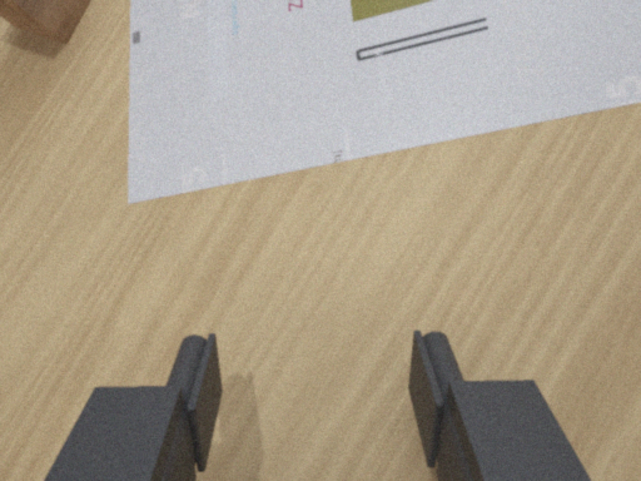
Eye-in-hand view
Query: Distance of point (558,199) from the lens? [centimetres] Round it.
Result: roughly 13 centimetres
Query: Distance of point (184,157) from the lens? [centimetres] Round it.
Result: roughly 17 centimetres
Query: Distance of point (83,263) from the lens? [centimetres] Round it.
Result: roughly 17 centimetres
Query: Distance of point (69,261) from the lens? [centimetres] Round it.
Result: roughly 17 centimetres
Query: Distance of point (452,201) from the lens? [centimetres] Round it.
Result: roughly 14 centimetres
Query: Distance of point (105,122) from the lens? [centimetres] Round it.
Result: roughly 18 centimetres
